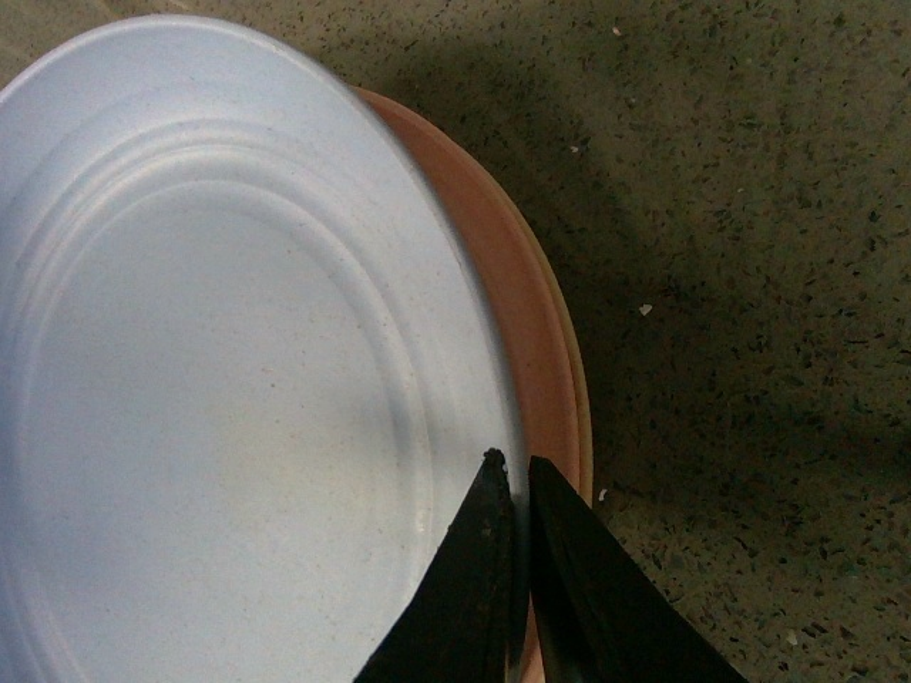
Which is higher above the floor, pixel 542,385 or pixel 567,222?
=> pixel 542,385
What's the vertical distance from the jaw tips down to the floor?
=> 6.0 cm
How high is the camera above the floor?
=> 15.3 cm
